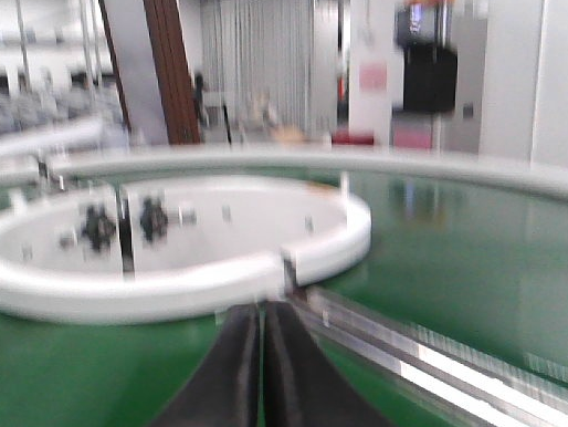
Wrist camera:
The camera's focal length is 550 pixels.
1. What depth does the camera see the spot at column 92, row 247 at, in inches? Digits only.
41.3
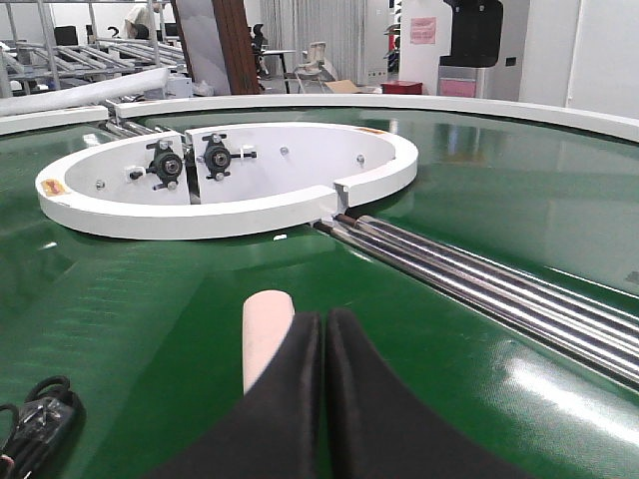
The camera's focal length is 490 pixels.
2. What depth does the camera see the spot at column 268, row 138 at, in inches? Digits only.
45.6
